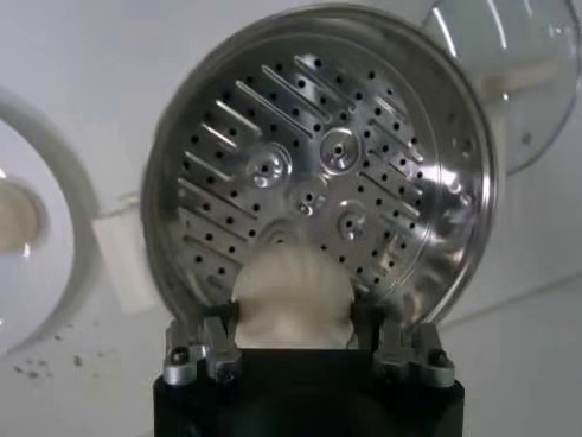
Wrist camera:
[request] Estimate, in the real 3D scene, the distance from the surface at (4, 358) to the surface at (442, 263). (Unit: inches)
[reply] 20.3 in
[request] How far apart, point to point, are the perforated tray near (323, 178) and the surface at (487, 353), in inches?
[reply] 15.8 in
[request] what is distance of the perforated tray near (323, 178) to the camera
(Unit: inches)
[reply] 14.4 in
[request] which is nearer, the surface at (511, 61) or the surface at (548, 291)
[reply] The surface at (511, 61)
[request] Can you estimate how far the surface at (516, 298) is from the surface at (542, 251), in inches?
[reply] 3.5 in
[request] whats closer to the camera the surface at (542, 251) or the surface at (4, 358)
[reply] The surface at (4, 358)
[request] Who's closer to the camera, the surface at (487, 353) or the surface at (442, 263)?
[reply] The surface at (442, 263)
